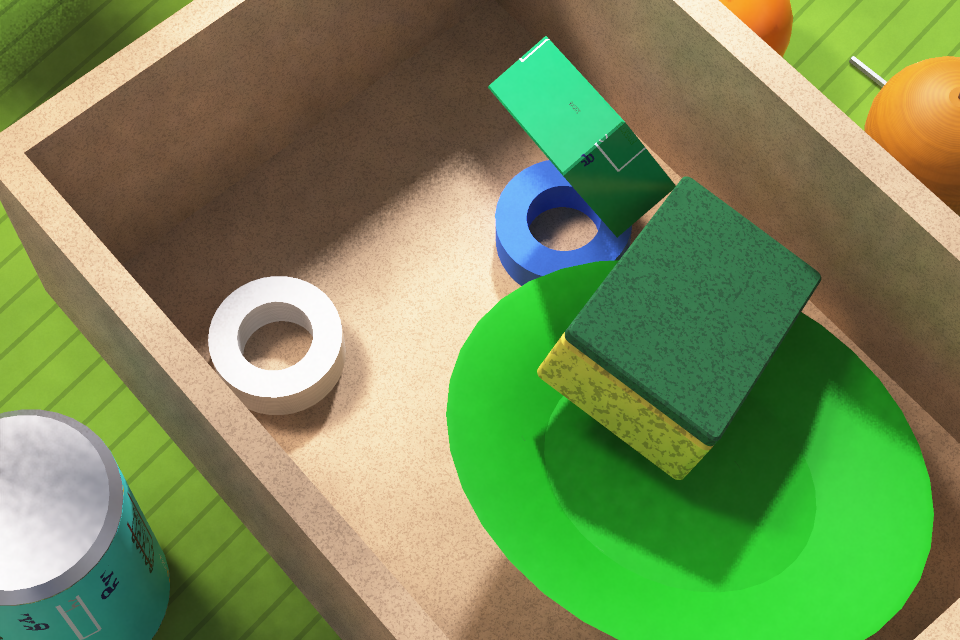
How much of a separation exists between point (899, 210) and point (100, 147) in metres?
0.31

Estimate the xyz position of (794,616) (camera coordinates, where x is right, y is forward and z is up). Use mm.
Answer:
(112, 680, -106)

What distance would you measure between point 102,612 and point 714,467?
0.773 ft

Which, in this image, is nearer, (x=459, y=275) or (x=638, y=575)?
(x=638, y=575)

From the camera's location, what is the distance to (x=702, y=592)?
0.69m

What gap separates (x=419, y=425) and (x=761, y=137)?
0.18m

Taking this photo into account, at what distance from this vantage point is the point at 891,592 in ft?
2.26

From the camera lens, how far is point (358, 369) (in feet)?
2.67

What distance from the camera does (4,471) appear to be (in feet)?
2.23

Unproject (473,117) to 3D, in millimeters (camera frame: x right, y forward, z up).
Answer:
(-3, 866, 92)

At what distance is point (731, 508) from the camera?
71.6 centimetres

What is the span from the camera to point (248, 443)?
673 millimetres

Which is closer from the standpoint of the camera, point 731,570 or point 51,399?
point 731,570

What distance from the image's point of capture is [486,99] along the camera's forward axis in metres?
0.87

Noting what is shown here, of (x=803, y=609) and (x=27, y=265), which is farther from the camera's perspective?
(x=27, y=265)

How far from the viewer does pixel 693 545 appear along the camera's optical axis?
27.58 inches
